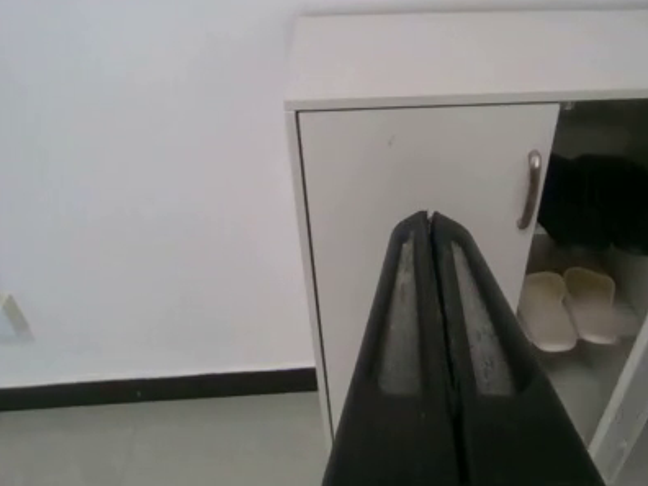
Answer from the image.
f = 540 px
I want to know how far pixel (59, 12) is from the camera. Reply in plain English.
About 72.5cm.
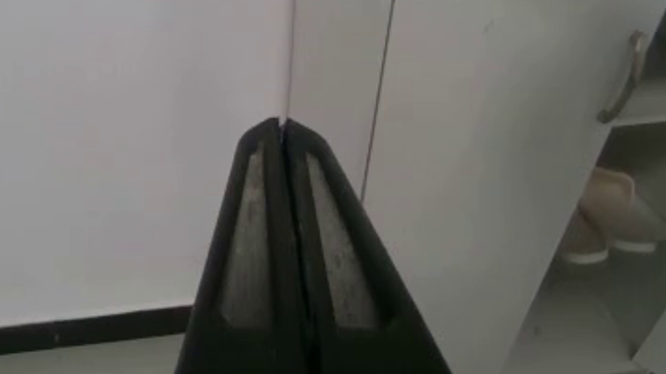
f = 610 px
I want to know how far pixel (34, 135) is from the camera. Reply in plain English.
About 77.8cm.
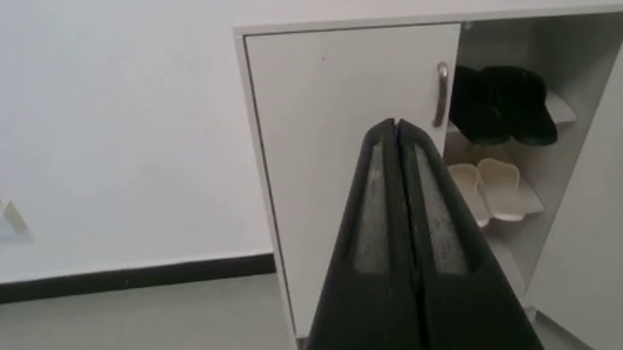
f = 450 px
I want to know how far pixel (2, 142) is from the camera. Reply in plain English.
About 90.8cm.
